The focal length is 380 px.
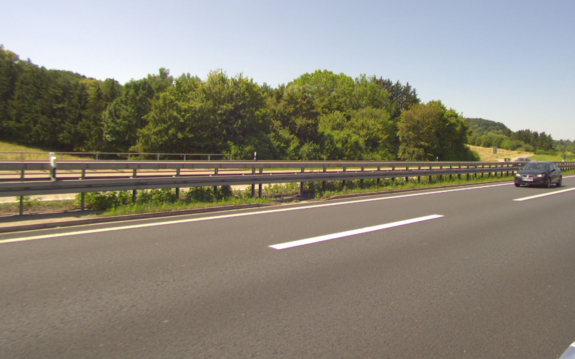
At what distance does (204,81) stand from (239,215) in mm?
28826

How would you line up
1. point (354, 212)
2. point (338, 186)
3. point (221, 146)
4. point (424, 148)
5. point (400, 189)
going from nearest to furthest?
point (354, 212), point (338, 186), point (400, 189), point (221, 146), point (424, 148)

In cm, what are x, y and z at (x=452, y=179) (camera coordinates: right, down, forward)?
(1031, -3, 2376)

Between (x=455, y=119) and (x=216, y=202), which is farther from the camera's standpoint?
(x=455, y=119)

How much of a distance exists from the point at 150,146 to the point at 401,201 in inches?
1054

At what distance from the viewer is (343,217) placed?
31.7ft

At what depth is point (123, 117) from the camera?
77.8 m

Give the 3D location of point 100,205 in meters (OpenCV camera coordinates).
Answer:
(-5.04, 0.69, 10.09)

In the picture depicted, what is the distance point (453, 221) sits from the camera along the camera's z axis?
925 centimetres

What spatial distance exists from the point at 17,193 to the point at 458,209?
38.2 ft

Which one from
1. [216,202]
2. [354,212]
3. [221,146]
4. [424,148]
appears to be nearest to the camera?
[354,212]

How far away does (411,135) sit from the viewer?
56957 millimetres

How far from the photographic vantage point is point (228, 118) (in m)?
34.8

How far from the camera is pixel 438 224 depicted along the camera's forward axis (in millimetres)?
8881

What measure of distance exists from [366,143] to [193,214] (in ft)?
132

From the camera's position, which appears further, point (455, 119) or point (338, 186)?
point (455, 119)

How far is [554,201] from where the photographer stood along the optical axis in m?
13.8

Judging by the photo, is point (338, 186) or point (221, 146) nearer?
point (338, 186)

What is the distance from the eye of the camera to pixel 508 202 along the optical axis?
43.4 feet

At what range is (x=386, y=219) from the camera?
955 centimetres

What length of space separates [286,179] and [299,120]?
2651 cm

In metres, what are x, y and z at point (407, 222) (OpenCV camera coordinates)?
(2.88, 0.98, 9.11)

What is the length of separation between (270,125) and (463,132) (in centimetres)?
4094
